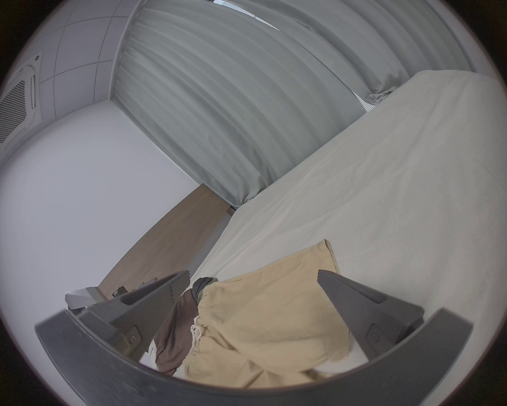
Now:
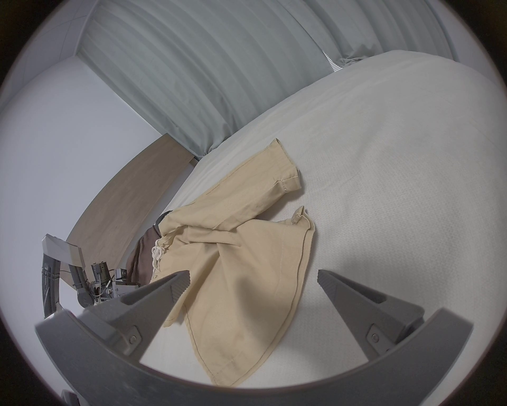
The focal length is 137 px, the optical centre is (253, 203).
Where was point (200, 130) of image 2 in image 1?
[236, 181]
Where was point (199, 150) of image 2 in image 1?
[235, 200]
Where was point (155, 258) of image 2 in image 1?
[195, 338]
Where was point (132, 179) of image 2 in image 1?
[171, 230]
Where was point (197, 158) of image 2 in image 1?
[234, 208]
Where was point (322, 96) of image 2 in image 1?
[368, 162]
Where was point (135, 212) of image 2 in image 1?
[172, 263]
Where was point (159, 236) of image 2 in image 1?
[197, 307]
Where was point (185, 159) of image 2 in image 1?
[222, 209]
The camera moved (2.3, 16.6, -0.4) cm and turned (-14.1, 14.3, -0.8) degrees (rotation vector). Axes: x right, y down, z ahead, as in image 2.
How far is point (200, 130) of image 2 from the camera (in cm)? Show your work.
Same point in image 1: (236, 181)
Lens distortion: too large to triangulate
Estimated depth ≈ 114.0 cm
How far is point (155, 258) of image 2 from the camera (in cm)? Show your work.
Same point in image 1: (195, 338)
Lens distortion: too large to triangulate
Estimated depth ≈ 31.8 cm
